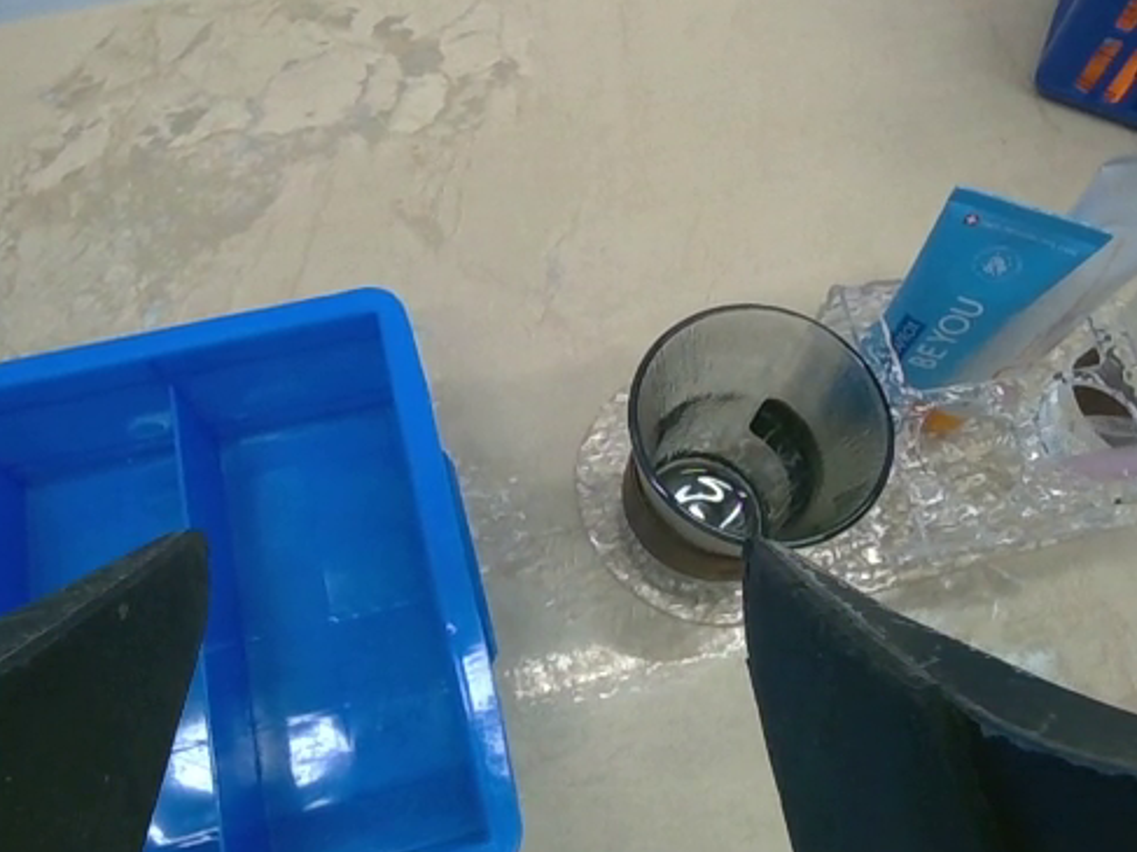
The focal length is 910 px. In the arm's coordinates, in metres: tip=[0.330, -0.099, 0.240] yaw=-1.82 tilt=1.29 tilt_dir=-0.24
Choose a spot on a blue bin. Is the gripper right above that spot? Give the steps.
Blue bin: pixel (337, 780)
Spot straight below the gripper: (495, 692)
Gap right in the image ~ -0.062 m
Gap up in the image ~ -0.021 m
Image right, in the arm's axes = (cos(yaw), sin(yaw)) = (cos(-1.82), sin(-1.82)) = (-0.247, -0.969)
Image up, in the arm's axes = (-sin(yaw), cos(yaw)) = (0.969, -0.247)
Move = gap right * image right + gap up * image up = -0.062 * (-0.247, -0.969) + (-0.021) * (0.969, -0.247) = (-0.005, 0.065) m
Goal = tip + move = (0.330, -0.099) + (-0.005, 0.065) = (0.325, -0.034) m
Length of the move = sqrt((-0.005)**2 + 0.065**2) = 0.065 m
Lined up (within 0.02 m)? 0.065 >= 0.02, so no
